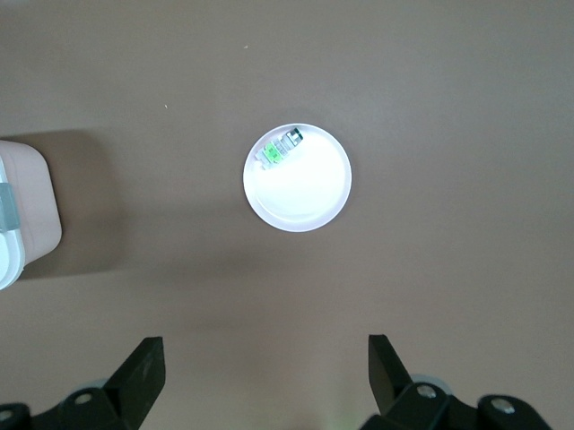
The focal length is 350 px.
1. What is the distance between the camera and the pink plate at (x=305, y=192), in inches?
About 24.1 in.
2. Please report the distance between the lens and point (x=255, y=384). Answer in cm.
It's roughly 68.0 cm from the lens.
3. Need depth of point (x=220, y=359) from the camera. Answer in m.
Roughly 0.671 m.
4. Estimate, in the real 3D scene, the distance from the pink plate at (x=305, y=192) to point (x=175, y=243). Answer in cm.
Around 25.3 cm.
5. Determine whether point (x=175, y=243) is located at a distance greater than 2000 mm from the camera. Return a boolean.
false
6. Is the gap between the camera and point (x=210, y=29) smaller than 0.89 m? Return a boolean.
true
